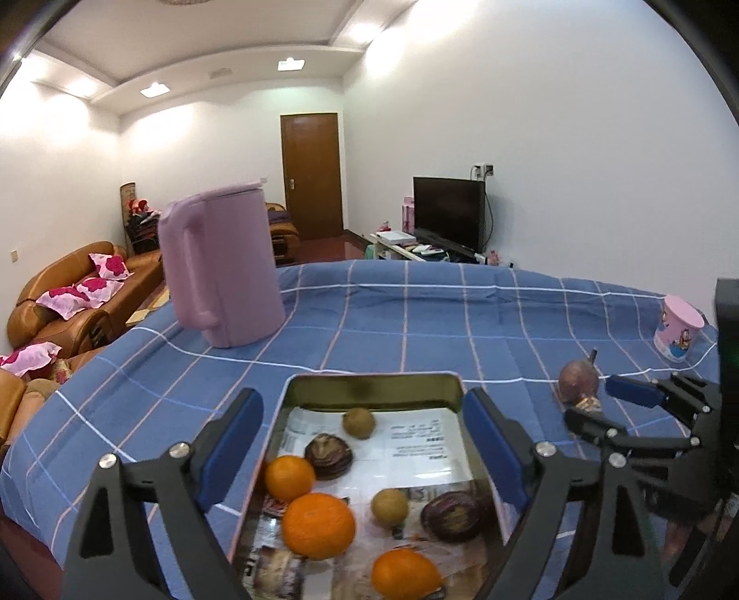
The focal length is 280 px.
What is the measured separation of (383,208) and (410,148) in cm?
92.3

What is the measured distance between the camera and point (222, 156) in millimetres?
3272

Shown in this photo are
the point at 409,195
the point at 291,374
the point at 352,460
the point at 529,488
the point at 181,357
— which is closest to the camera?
the point at 529,488

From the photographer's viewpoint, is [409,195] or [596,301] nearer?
[596,301]

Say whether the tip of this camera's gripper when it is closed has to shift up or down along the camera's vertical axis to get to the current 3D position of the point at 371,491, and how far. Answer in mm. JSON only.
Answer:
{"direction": "down", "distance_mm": 96}

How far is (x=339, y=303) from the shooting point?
0.439m

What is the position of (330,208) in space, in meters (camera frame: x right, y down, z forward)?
(-0.491, -1.697, 4.240)

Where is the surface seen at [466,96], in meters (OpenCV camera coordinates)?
(0.698, -1.459, 1.361)

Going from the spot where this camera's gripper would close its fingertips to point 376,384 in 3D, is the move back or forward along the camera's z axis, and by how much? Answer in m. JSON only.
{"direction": "forward", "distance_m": 0.111}

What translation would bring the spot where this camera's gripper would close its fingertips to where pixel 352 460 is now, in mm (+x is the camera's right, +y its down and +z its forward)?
(-7, 77, 67)

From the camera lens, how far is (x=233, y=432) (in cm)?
8.5

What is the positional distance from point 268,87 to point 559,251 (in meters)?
4.351

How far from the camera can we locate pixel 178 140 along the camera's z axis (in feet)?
9.466

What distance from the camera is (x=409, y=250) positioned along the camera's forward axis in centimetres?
195.7

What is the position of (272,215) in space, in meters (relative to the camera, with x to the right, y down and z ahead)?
(-1.126, -1.270, 3.305)

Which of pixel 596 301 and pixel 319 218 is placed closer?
pixel 596 301

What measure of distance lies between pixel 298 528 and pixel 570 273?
1.457m

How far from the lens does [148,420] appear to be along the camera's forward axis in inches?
8.90

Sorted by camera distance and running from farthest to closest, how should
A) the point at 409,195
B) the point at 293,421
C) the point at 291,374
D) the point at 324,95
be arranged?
1. the point at 324,95
2. the point at 409,195
3. the point at 291,374
4. the point at 293,421

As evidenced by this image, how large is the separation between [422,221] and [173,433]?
211.8 cm

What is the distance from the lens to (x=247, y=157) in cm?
342.0

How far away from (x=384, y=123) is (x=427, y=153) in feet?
3.152

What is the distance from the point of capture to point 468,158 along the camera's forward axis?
1579 millimetres

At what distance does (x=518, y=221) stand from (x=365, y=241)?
2657 mm

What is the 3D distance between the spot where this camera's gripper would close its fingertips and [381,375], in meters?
0.108

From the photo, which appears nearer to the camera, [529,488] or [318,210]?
[529,488]

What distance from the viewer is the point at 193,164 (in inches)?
123.52
